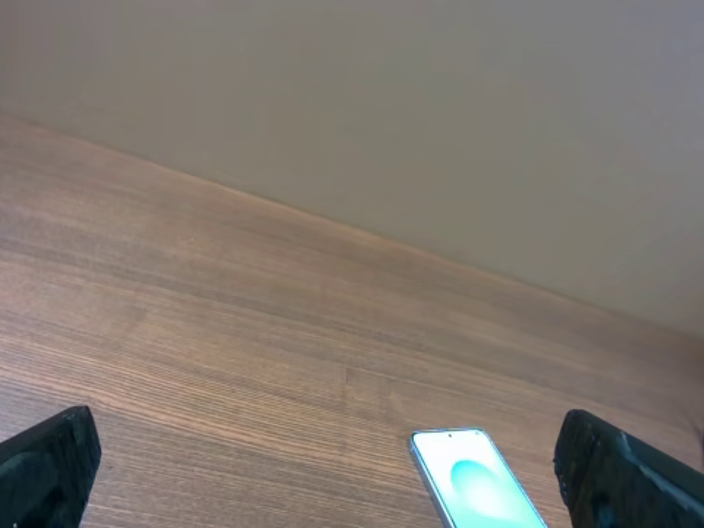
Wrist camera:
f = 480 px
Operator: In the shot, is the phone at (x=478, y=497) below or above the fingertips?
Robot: below
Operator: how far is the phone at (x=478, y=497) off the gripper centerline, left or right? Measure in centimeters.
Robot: right: 9.6 cm
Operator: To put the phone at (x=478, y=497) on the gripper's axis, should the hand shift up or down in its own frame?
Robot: down
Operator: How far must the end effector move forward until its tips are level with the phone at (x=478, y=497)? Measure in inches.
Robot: about 5.6 in
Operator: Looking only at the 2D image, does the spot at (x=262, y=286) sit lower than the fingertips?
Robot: no
